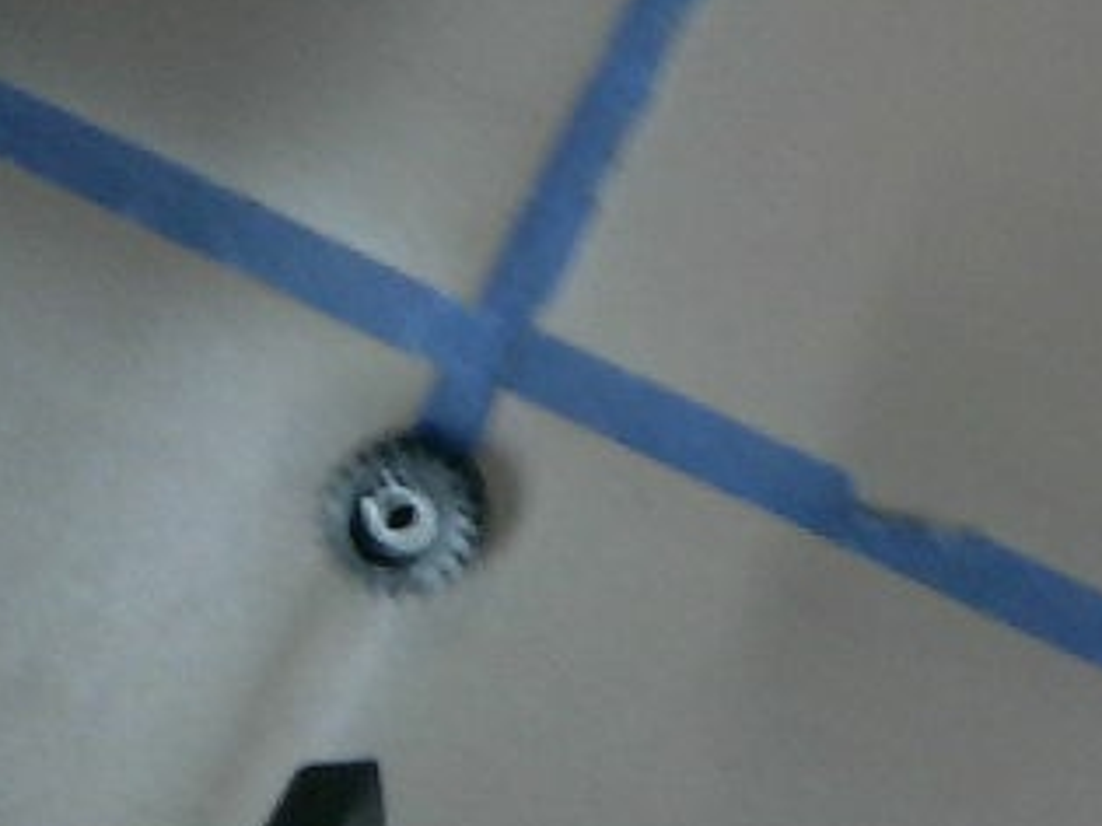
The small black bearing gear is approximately 0.8in in width.
